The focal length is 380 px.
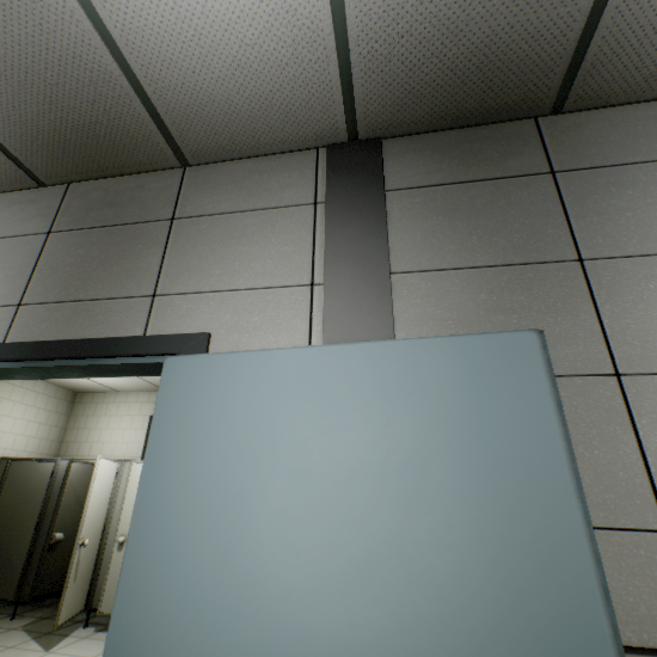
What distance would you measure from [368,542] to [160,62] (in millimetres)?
2110

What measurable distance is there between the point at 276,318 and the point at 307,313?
0.14m

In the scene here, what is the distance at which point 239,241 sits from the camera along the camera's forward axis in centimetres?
194

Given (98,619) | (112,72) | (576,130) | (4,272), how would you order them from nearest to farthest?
1. (112,72)
2. (576,130)
3. (4,272)
4. (98,619)

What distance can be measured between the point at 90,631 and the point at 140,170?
550 cm

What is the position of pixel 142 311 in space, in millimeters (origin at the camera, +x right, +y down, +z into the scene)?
(-929, -88, 1857)

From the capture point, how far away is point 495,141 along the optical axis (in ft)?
6.37

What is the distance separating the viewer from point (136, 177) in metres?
2.28

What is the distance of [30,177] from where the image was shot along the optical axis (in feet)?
7.51

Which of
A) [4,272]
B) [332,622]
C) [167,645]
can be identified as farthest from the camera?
[4,272]

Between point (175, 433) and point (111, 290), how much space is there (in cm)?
94

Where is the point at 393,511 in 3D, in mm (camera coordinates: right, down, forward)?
(193, 553, 1188)

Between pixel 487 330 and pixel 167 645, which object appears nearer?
pixel 167 645

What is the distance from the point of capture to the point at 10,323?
6.43 ft

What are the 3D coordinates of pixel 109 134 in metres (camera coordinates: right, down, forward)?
(-1.21, -1.07, 2.01)

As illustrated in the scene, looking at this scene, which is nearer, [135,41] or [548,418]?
[548,418]

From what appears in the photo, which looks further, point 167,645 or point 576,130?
point 576,130

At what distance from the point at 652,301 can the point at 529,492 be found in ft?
3.10

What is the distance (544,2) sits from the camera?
149 centimetres

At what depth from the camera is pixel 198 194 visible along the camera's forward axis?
2.13m

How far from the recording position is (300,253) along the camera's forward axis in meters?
1.85

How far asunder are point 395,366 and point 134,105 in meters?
1.82

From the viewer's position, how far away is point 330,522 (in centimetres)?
122
